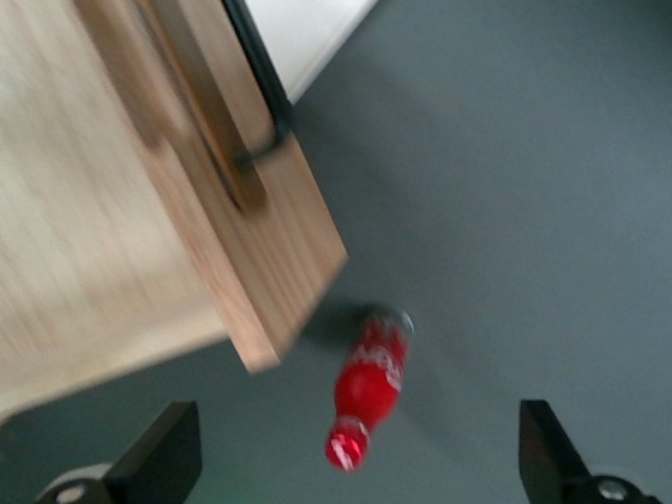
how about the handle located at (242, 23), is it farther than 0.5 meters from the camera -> no
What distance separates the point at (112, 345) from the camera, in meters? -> 0.288 meters
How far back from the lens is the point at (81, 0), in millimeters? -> 202 millimeters
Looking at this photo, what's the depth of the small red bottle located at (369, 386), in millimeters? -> 429 millimeters
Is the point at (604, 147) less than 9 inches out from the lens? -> no
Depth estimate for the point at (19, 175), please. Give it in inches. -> 13.4 inches
